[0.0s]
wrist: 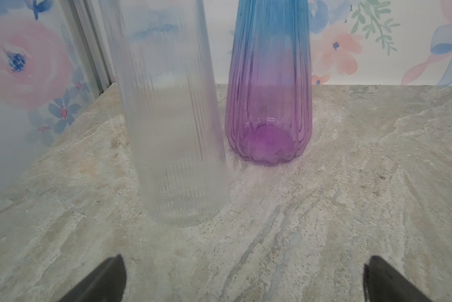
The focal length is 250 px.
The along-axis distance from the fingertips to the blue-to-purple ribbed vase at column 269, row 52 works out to 18.0 cm.
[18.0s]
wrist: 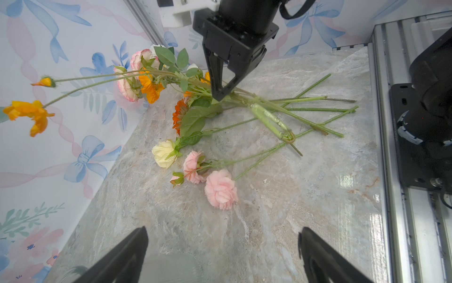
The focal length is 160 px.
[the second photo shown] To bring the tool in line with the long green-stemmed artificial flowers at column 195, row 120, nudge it left.
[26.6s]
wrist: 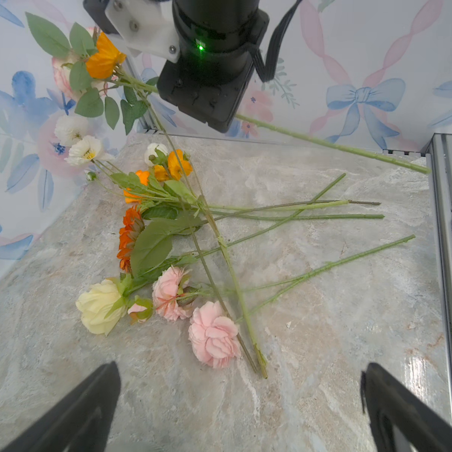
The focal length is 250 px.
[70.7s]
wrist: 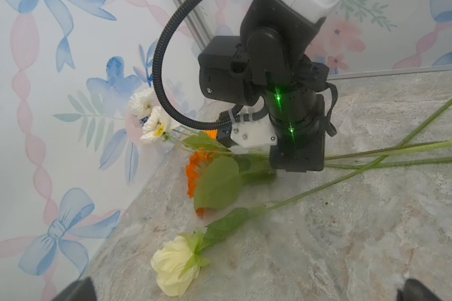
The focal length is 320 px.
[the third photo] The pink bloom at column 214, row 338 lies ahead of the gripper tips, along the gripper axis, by 15.5 cm.
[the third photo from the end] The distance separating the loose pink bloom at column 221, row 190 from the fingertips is 21.4 cm.
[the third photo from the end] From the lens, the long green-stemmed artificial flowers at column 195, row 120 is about 46.1 cm away.
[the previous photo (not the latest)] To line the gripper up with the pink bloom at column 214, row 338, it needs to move 2.7 cm to the left.
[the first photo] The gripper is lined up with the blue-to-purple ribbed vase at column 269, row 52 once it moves 2.7 cm to the right and 4.0 cm up.
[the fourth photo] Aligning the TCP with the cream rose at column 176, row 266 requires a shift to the left.
